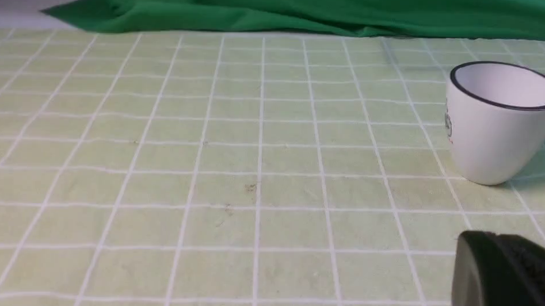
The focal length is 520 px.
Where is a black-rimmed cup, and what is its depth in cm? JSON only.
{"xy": [497, 130], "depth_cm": 34.9}
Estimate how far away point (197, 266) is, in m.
0.31
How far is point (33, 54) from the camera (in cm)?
54.7
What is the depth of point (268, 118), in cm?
45.9
